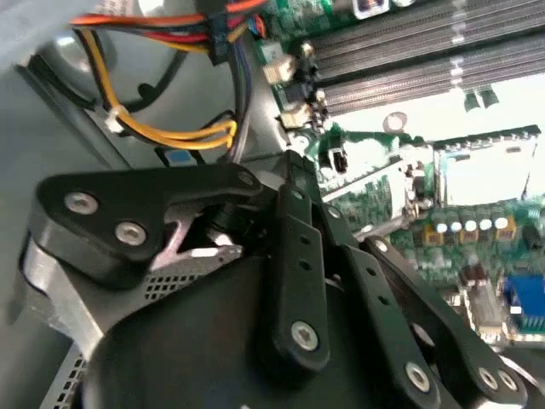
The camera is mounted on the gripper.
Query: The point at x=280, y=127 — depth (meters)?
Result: 0.175 meters
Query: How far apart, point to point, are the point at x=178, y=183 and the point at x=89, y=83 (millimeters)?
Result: 115 millimeters
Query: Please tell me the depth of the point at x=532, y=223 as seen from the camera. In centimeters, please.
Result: 18.7 centimeters
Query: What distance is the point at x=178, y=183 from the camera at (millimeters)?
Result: 94 millimeters
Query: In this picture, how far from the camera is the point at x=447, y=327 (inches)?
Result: 3.7 inches
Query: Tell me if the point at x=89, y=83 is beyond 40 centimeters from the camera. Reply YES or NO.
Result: NO
